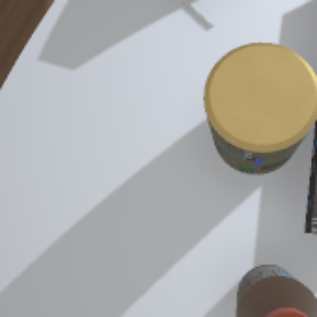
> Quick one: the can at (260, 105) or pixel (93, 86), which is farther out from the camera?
Pixel (93, 86) lies farther out.
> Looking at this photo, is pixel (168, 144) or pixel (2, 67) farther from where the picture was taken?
It would be pixel (2, 67).
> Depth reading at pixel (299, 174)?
I'd estimate 348 mm.
